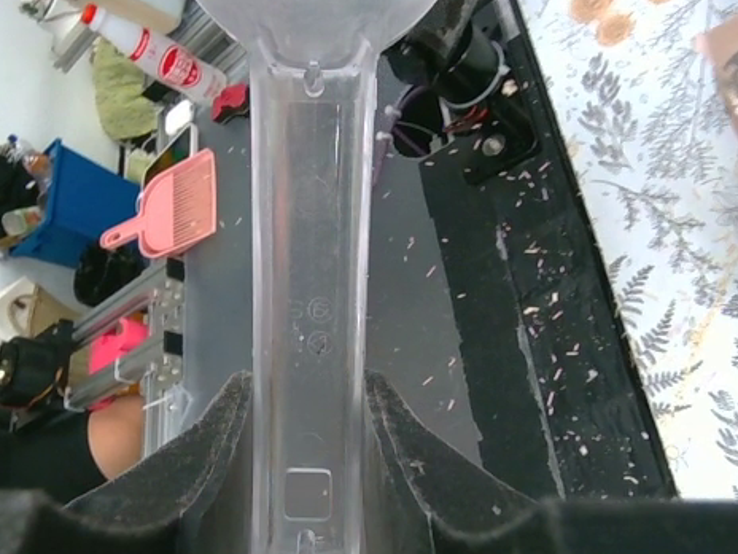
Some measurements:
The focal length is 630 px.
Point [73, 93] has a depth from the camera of 273cm.
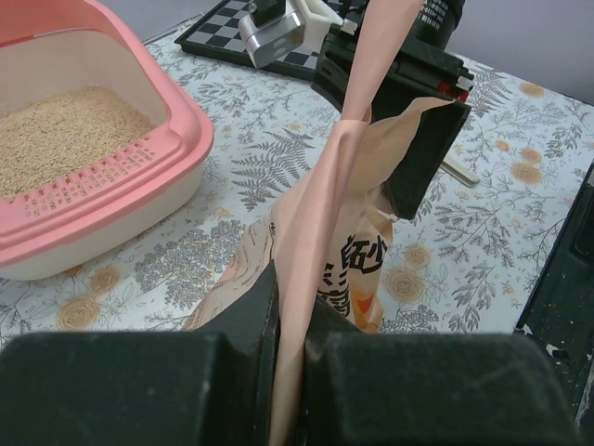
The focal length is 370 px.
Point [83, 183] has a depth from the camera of 33cm.
